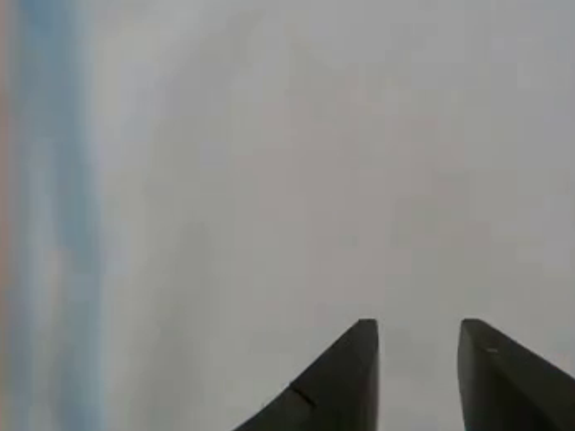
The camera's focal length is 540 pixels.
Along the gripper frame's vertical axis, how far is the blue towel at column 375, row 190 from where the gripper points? Up: 0.8 inches.
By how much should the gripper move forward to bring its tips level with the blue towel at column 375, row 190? About 2.3 inches.
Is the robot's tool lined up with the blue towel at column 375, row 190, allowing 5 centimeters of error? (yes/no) yes
